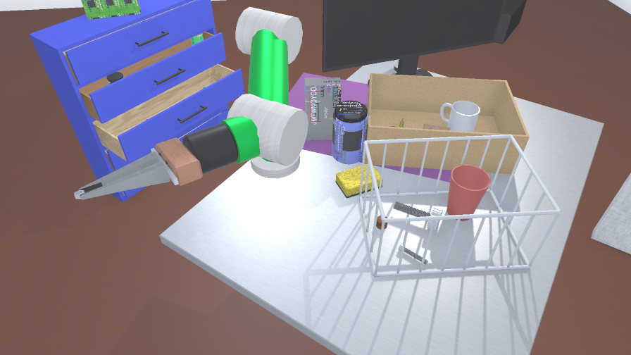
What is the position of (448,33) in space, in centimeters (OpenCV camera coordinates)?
(40.2, -43.6, 133.1)

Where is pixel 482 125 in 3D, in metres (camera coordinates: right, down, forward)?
(0.481, -0.149, 1.269)

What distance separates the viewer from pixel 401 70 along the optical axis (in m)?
1.379

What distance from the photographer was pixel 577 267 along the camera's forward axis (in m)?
1.906

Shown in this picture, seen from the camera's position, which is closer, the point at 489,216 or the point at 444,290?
the point at 489,216

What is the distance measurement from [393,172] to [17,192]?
2.060m

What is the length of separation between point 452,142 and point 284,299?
1.818 feet

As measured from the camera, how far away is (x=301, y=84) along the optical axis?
56.87 inches

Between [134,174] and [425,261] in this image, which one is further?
[425,261]

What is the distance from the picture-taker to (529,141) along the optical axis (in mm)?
1222

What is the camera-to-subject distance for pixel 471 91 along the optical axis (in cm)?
125.8

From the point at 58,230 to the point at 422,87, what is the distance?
178.2cm

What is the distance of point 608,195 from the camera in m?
2.227

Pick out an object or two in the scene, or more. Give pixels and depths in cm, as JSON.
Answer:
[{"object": "sponge", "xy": [353, 181], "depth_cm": 105.8}, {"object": "mug", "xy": [460, 119], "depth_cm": 116.9}, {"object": "monitor", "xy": [403, 30], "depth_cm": 127.3}, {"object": "bolt", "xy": [419, 213], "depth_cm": 98.3}]

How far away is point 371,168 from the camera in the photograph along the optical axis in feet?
2.877

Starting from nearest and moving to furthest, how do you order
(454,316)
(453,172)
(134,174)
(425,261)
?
(134,174)
(454,316)
(425,261)
(453,172)

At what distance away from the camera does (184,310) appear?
175.5 cm

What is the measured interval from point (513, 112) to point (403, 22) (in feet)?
1.298
